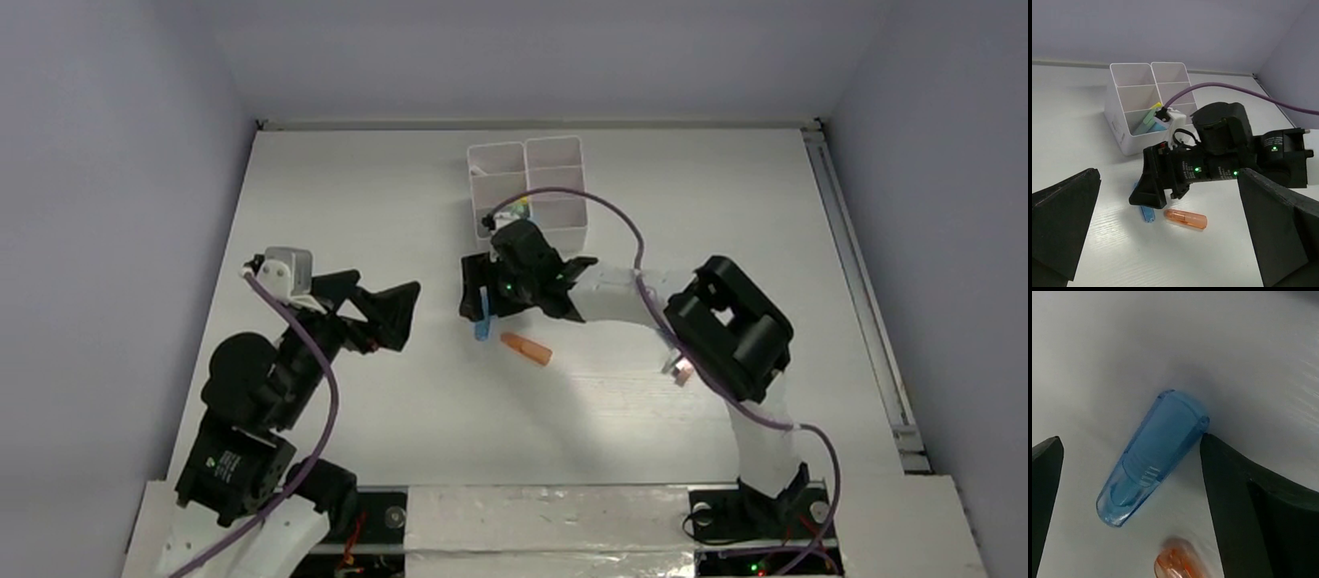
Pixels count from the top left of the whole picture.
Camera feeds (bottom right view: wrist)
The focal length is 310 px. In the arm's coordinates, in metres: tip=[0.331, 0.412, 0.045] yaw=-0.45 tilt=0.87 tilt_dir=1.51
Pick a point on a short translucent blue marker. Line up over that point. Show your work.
Short translucent blue marker: pixel (1153, 455)
Going straight down, the gripper lands at: (1133, 441)
Error right in the image ≈ 0.011 m
Error up in the image ≈ -0.006 m
Image right, in the arm's axes = (cos(yaw), sin(yaw)) = (cos(-0.45), sin(-0.45)) = (0.900, -0.435)
Image up, in the arm's axes = (-sin(yaw), cos(yaw)) = (0.435, 0.900)
Move = error right × image right + error up × image up = 0.011 × (0.900, -0.435) + (-0.006) × (0.435, 0.900) = (0.007, -0.010) m
Goal = tip + move = (0.331, 0.412) + (0.007, -0.010) = (0.338, 0.402) m
Length of the move = √(0.007² + (-0.010)²) = 0.012 m
Already lined up (within 0.02 m)? 0.012 < 0.02, so yes
